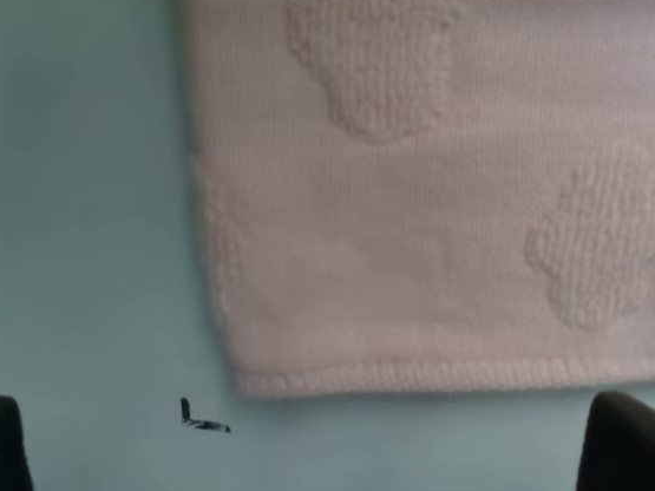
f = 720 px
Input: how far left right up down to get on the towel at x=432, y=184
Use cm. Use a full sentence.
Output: To center the towel at x=432, y=184 on the tool axis, the gripper moves 2.9 cm right and 2.8 cm up.
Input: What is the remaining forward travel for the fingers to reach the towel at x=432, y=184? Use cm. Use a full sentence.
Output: The axial distance from the jaws to the towel at x=432, y=184 is 3.5 cm.
